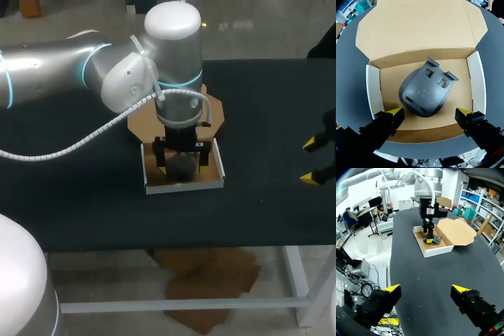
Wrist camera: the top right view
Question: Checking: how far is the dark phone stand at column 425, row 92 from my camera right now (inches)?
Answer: 4.3 inches

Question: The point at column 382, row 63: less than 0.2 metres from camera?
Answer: yes

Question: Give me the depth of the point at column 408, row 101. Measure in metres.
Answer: 0.112 metres

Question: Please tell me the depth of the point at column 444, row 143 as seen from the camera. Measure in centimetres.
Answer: 12.6 centimetres

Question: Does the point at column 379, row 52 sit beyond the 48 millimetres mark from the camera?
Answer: yes

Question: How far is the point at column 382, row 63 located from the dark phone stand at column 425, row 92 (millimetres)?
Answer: 90 millimetres

